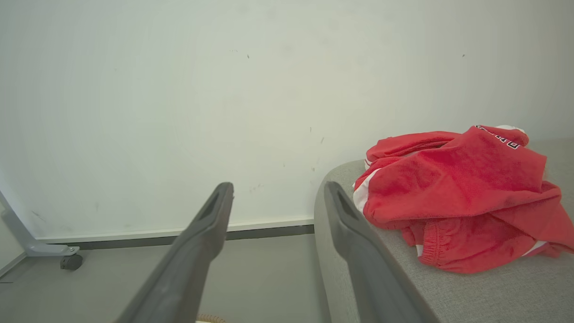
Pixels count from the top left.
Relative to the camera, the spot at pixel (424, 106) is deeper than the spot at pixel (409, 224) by 361 mm.
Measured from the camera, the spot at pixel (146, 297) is 56 mm away.
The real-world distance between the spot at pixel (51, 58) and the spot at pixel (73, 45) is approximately 83 mm.
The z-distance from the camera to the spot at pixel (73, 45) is 592 mm.
